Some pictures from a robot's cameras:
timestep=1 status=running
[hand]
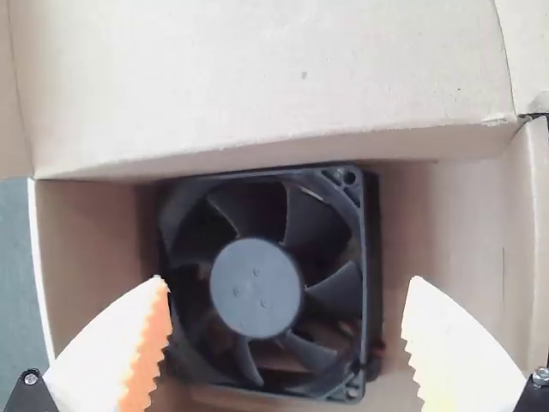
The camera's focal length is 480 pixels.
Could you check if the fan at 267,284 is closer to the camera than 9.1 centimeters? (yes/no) no
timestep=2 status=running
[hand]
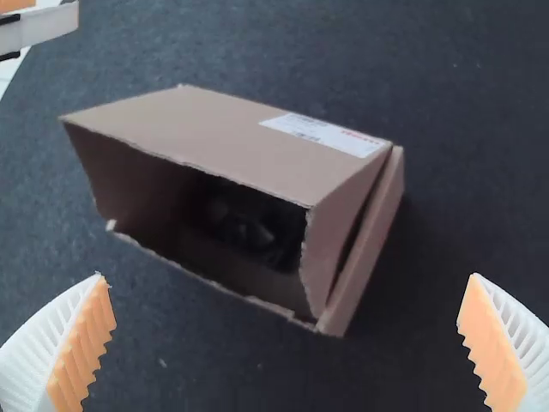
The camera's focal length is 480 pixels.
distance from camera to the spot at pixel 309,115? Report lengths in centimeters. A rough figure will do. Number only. 41
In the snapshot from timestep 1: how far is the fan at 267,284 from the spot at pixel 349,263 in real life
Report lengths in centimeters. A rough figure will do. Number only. 3
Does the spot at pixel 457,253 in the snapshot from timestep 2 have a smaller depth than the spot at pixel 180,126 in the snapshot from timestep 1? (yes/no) no
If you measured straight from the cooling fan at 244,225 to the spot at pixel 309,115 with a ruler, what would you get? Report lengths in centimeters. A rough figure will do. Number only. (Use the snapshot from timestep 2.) 12
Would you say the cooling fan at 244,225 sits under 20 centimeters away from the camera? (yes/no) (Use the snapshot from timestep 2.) no
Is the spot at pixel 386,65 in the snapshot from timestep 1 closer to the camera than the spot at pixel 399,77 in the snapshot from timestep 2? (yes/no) yes
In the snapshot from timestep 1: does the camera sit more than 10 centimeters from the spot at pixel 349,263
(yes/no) yes
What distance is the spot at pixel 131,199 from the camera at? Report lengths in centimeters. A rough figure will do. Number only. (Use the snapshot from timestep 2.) 33
